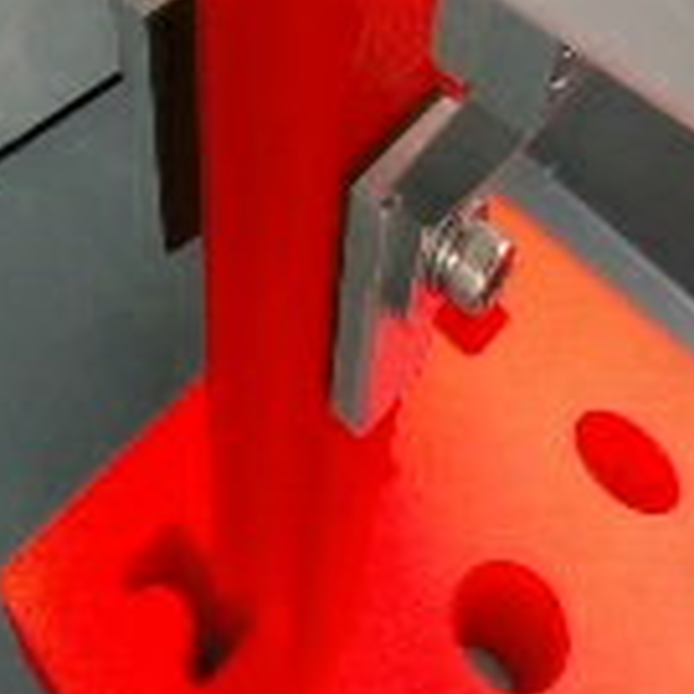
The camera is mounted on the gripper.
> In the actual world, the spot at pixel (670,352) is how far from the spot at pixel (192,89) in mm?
Roughly 223 mm.
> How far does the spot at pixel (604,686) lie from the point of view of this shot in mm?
249 mm, roughly.
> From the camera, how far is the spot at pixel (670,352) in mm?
The spot at pixel (670,352) sits about 318 mm away.
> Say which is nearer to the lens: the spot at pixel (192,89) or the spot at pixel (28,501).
It's the spot at pixel (192,89).
